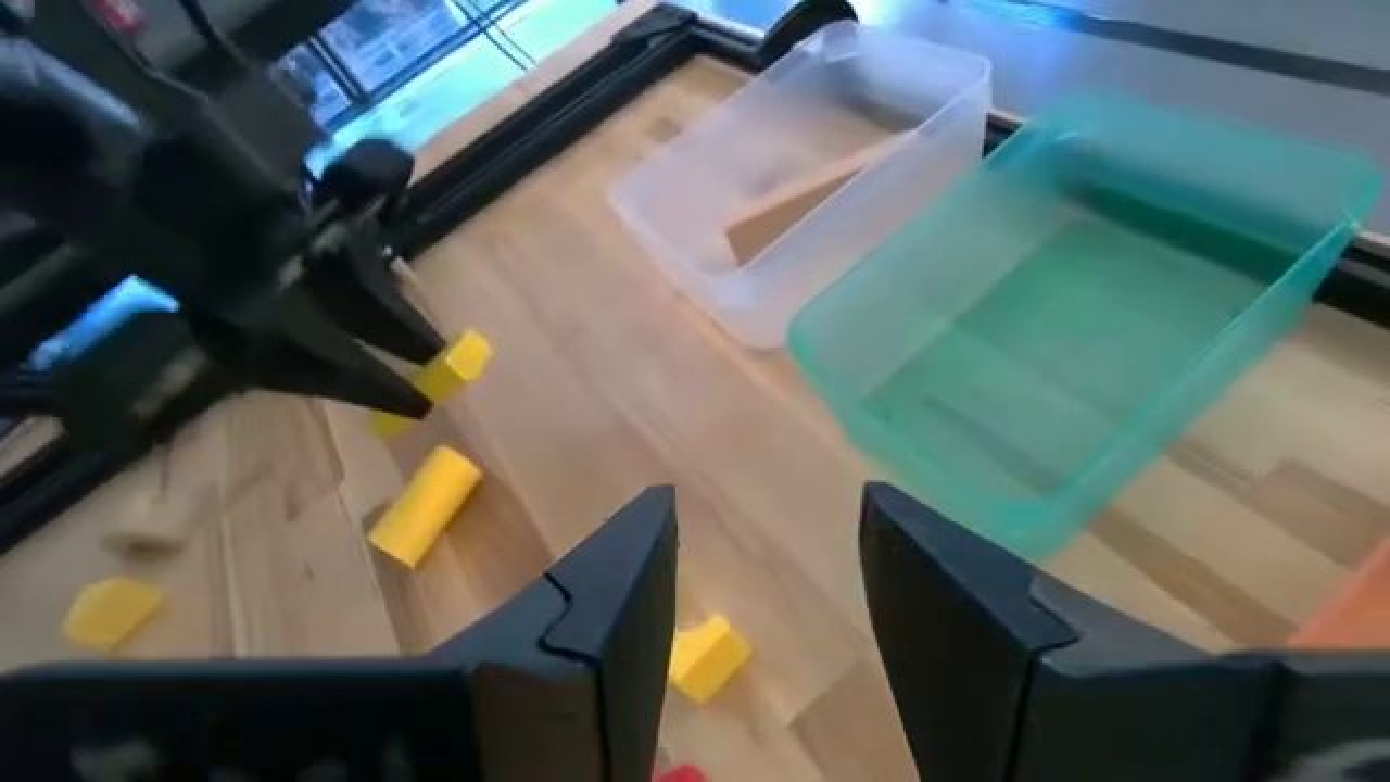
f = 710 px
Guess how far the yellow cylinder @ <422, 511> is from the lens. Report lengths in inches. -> 14.4 inches or so.
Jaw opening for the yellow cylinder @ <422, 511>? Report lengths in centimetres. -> I'd put it at 2.8 centimetres.
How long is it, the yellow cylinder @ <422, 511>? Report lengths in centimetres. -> Probably 6.0 centimetres.
